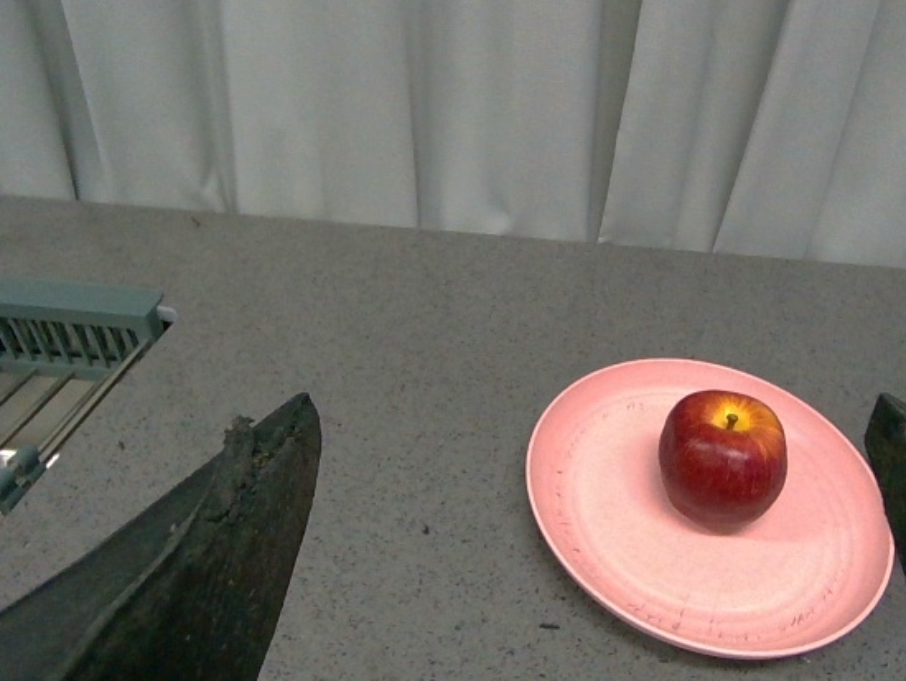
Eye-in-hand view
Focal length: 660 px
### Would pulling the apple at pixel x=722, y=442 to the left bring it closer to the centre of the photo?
yes

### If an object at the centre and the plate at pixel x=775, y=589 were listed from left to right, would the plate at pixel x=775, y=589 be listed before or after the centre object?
after

